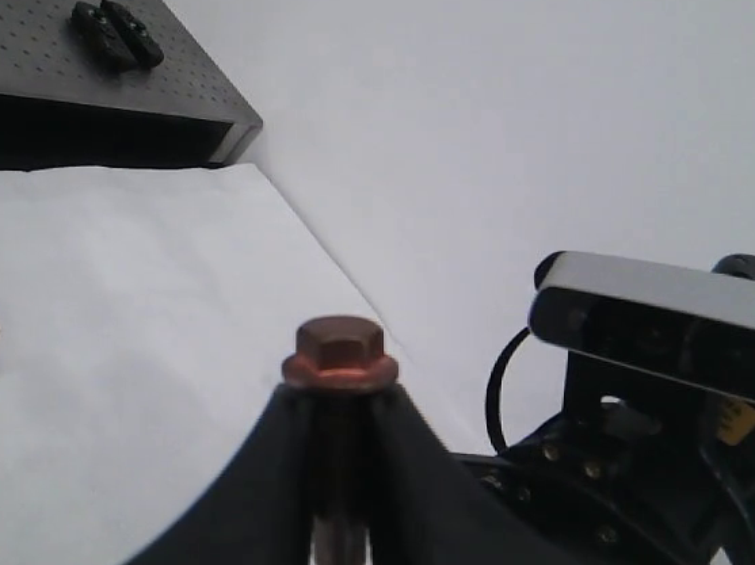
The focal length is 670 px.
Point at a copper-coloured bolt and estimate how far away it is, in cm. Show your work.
Position in the image: (339, 357)
Endpoints: (338, 391), (344, 317)
Apparent size = √((344 - 338)² + (391 - 317)²) = 74 px
Actual size ≈ 1.2 cm
Depth = focal length · actual size / apparent size = 670 · 1.2 / 74 = 10.9 cm
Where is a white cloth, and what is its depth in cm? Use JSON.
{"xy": [147, 297], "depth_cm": 60.6}
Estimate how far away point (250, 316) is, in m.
0.691
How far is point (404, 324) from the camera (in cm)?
85.3
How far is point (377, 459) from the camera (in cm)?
9.5
